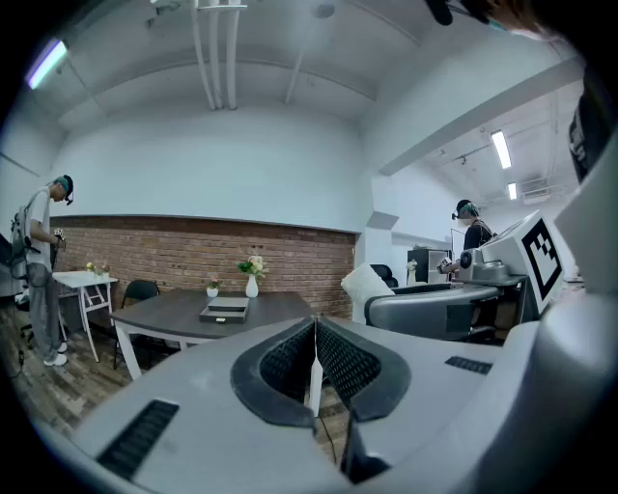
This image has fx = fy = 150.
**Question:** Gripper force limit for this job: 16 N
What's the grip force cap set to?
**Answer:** 16 N

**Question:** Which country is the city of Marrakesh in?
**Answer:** Marrakesh is in Morocco.

**Question:** I want to know how far the box at (226, 311) is from the camera. (Unit: m) Digits only.
**Answer:** 0.75

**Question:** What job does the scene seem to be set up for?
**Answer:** It's not certain, but people wearing head-mounted gear seem to be running or recording gripper work around tables.

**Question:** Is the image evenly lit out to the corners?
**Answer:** No, the room is bright but the fisheye lens leaves the corners black.

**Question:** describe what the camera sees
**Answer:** A wide fisheye view past a gripper's dark jaws shows a white room with a brick lower wall, a dark table holding flowers and a tray-like object, a grey sofa, and people wearing headgear.

